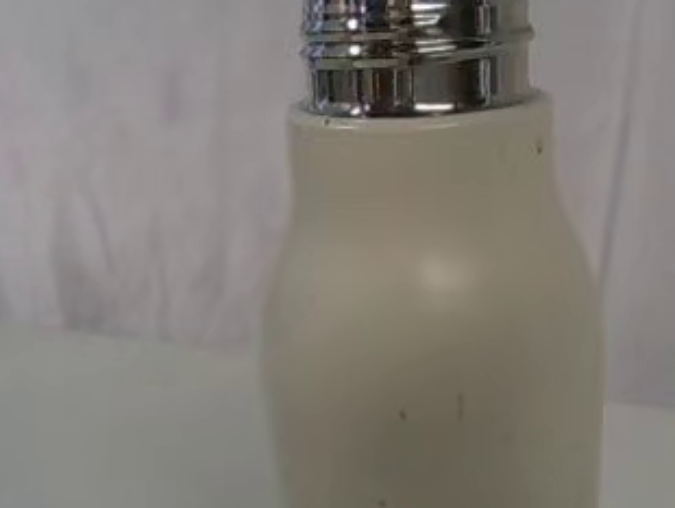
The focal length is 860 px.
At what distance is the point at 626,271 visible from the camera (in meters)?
0.491

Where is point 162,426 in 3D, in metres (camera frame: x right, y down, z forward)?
(-0.098, 0.097, 0.486)

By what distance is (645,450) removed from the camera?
41.1 cm

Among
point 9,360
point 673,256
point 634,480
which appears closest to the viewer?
point 634,480

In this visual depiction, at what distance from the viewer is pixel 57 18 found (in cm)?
63.0

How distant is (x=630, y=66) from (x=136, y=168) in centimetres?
35.4

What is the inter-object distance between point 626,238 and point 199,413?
26.7 centimetres

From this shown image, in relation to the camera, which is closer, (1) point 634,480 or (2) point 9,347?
(1) point 634,480

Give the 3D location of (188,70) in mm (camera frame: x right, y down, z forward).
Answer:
(-99, -122, 591)

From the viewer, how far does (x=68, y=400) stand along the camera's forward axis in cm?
53.5

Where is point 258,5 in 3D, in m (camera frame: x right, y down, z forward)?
(-0.049, -0.156, 0.554)

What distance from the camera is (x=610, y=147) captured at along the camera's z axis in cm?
47.6

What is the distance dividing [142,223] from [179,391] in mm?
166

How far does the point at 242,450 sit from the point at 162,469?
0.042 metres

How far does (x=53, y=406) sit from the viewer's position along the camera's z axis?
52.6 cm

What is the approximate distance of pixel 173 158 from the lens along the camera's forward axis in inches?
24.36

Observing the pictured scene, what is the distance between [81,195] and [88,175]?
0.018 meters

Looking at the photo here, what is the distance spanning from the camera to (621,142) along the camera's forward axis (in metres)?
0.472

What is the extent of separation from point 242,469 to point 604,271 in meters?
0.237

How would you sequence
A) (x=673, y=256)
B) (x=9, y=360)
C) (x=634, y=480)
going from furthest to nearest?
1. (x=9, y=360)
2. (x=673, y=256)
3. (x=634, y=480)

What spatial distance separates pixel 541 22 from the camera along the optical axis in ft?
1.558

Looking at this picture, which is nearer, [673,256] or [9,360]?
[673,256]
